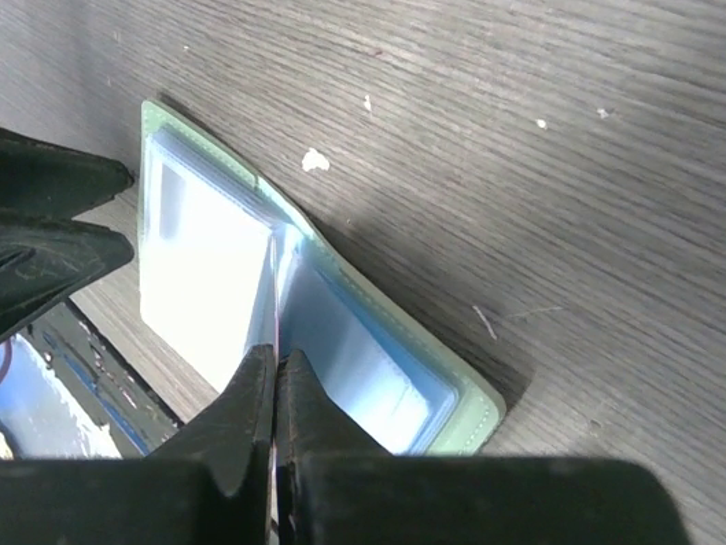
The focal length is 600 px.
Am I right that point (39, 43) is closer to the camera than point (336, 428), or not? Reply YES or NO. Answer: NO
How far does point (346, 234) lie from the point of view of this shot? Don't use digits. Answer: seventeen centimetres
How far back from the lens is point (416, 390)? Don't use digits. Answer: sixteen centimetres
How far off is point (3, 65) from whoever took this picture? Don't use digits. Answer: thirty centimetres
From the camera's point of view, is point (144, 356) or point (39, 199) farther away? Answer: point (144, 356)
